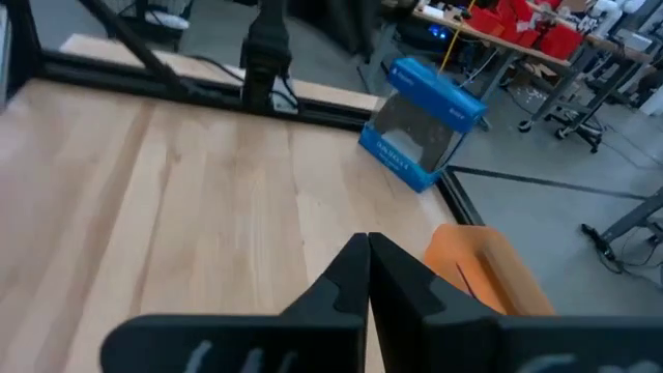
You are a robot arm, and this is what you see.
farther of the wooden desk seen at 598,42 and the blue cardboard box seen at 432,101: The wooden desk.
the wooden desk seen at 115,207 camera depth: 42 cm.
